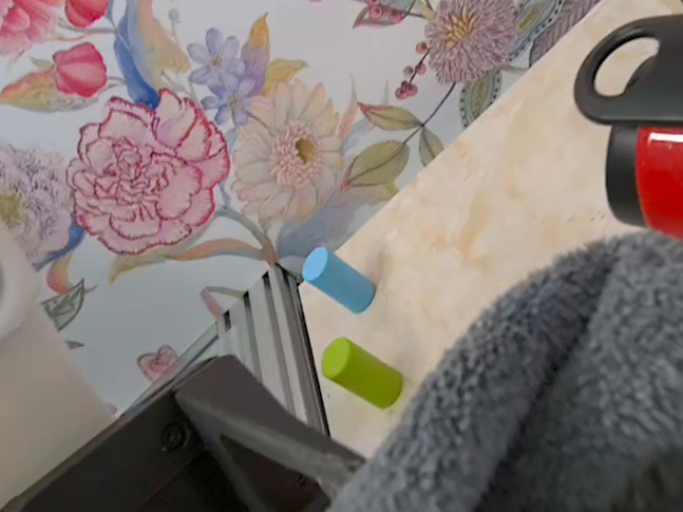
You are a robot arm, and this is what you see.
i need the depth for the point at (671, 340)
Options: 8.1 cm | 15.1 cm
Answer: 8.1 cm
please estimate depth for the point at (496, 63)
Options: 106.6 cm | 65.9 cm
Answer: 65.9 cm
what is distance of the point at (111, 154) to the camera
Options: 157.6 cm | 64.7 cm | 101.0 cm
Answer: 64.7 cm
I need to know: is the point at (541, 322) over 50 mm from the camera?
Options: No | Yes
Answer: Yes
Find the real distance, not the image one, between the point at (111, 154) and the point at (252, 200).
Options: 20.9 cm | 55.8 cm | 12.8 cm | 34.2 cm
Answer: 12.8 cm
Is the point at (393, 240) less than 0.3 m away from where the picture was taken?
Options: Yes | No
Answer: No
